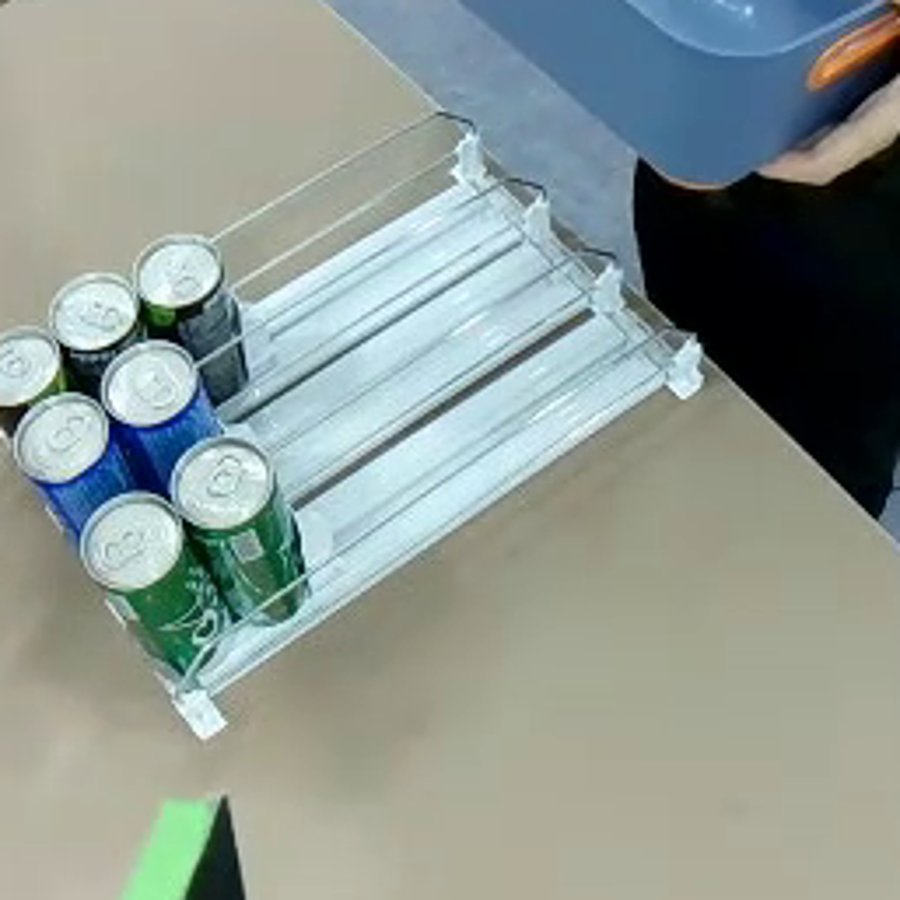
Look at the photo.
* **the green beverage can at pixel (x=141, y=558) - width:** 0.05 m.
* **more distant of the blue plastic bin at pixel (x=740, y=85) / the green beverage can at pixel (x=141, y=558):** The green beverage can.
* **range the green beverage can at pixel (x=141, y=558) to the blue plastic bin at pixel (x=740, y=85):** 0.35 m.
